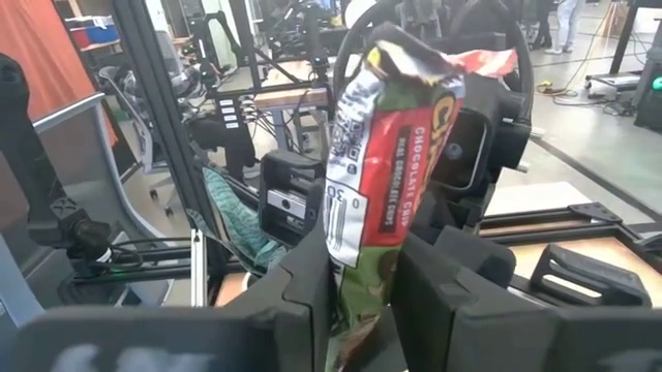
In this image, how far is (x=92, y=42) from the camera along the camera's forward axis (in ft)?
10.354

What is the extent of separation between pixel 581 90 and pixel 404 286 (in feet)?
15.361

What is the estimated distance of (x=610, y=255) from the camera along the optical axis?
55.9 centimetres

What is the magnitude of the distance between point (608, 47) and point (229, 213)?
17.259ft

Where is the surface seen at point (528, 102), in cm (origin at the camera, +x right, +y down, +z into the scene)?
(9.1, -3.9, 15.3)

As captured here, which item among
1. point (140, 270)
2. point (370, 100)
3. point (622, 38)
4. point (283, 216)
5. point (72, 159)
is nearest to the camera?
point (370, 100)

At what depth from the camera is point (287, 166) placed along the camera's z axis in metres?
0.218

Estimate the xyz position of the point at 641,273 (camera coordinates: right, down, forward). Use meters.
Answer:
(0.491, 0.136, 0.522)

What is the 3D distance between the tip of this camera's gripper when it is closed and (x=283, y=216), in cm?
12.7

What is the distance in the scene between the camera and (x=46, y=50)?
205.7 centimetres

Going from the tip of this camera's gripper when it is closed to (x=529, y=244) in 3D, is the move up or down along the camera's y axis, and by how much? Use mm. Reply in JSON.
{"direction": "down", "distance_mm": 87}

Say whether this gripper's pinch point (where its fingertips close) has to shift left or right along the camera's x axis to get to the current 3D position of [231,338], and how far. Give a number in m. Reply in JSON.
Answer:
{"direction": "left", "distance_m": 0.021}

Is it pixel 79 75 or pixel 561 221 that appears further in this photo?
pixel 79 75

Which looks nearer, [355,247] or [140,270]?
[355,247]

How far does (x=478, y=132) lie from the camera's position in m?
0.163

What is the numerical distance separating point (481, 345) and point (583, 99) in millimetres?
4535

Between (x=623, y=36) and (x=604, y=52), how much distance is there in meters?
0.570

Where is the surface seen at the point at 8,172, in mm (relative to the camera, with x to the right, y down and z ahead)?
(-570, -26, 587)

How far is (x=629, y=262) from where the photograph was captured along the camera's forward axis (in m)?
0.542

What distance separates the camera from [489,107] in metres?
0.155

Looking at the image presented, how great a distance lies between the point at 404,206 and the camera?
0.251 ft

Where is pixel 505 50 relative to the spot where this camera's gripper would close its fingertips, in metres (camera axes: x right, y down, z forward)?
(0.098, -0.103, 0.096)

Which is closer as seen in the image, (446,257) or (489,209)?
(446,257)

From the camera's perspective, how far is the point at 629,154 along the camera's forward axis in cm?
251.1

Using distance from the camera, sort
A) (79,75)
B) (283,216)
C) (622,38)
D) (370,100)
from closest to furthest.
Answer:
1. (370,100)
2. (283,216)
3. (79,75)
4. (622,38)

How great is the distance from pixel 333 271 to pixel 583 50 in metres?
5.477

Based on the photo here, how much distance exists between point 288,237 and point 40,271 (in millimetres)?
735
